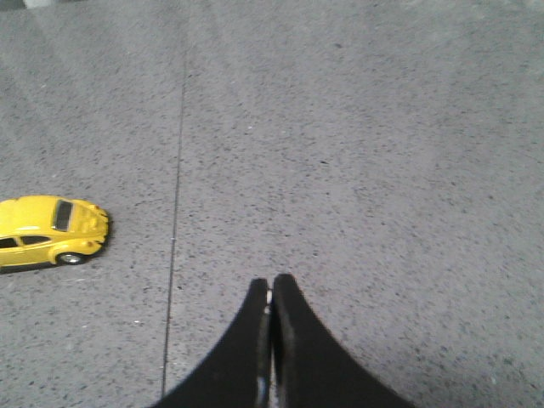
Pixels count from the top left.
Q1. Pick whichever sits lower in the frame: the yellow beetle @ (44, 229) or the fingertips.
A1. the fingertips

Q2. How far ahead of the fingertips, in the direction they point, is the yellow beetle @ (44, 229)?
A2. 162 millimetres

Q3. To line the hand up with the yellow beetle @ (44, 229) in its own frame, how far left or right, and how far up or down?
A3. left: 158 millimetres, down: 52 millimetres

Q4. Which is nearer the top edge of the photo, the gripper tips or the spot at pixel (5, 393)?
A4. the gripper tips

